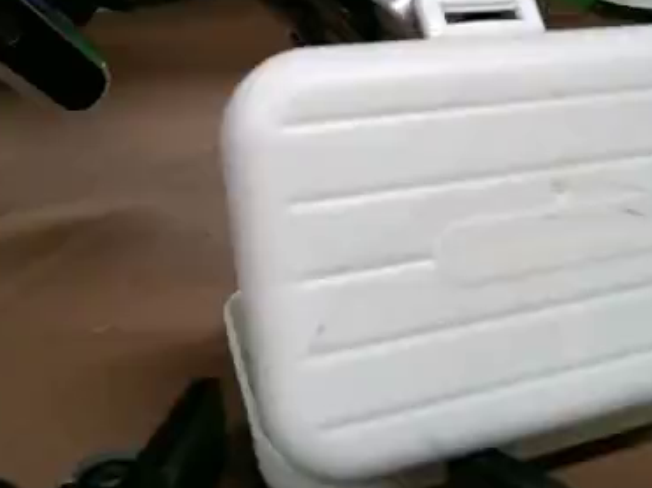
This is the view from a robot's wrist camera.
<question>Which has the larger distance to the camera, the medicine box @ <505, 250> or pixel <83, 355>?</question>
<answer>Pixel <83, 355>, by depth.</answer>
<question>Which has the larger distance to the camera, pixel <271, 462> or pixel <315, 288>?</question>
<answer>Pixel <271, 462>, by depth.</answer>
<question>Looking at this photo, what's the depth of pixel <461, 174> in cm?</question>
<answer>It's roughly 10.5cm from the lens.</answer>
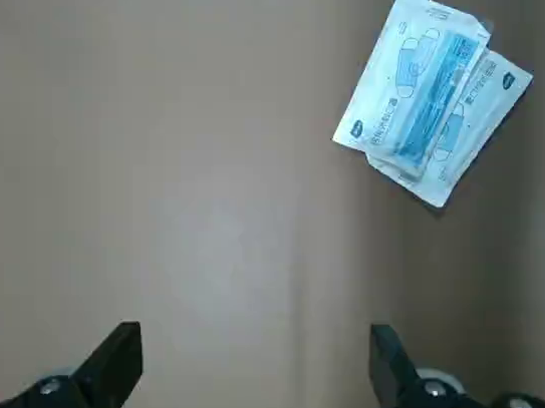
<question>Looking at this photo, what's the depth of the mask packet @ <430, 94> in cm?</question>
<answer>It's roughly 58.1cm from the lens.</answer>
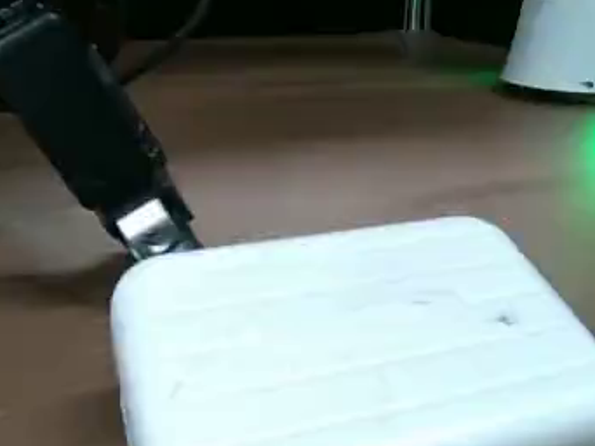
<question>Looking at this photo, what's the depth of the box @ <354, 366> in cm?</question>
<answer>It's roughly 13.8cm from the lens.</answer>
